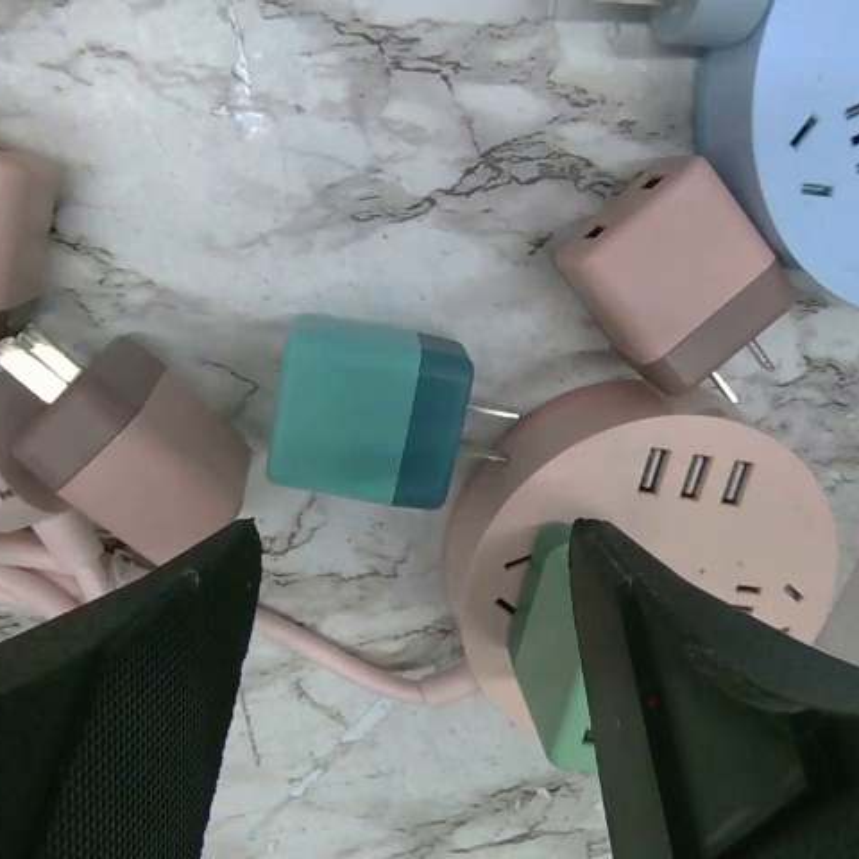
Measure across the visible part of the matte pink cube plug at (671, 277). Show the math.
Actual span ≈ 4.2 cm
Edges: (605, 332), (746, 216)
Span in pixels = √((746 - 605)² + (332 - 216)²) = 183 px
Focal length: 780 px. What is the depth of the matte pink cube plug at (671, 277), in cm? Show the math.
Depth = focal length · actual span / span in pixels = 780 · 4.2 / 183 = 17.9 cm
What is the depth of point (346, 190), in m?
0.191
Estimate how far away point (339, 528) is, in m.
0.223
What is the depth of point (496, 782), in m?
0.265
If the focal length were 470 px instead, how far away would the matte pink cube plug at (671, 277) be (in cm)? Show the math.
Depth = focal length · actual span / span in pixels = 470 · 4.2 / 183 = 10.8 cm
